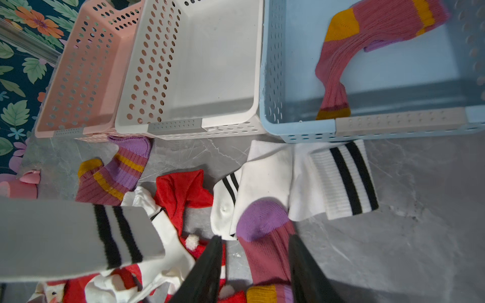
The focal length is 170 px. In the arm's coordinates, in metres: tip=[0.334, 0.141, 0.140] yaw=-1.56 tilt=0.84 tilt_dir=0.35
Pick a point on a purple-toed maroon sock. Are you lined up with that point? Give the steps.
Purple-toed maroon sock: at (262, 223)
Where the gripper would land, going straight down: (286, 224)
Error right in the picture ≈ -0.026 m
Error up in the picture ≈ 0.002 m
Picture right, in the arm's axes = (cos(yaw), sin(yaw)) = (cos(-1.56), sin(-1.56)) = (0.011, -1.000)
Picture up, in the arm's axes = (-sin(yaw), cos(yaw)) = (1.000, 0.011)
Move = error right * picture right + error up * picture up = -0.026 * (0.011, -1.000) + 0.002 * (1.000, 0.011) = (0.002, 0.026) m
New position = tip + move = (0.334, 0.141) + (0.002, 0.026) = (0.336, 0.167) m
Length of the move = sqrt(0.002^2 + 0.026^2) = 0.026 m
Lined up (within 0.02 m)? 0.026 >= 0.02, so no
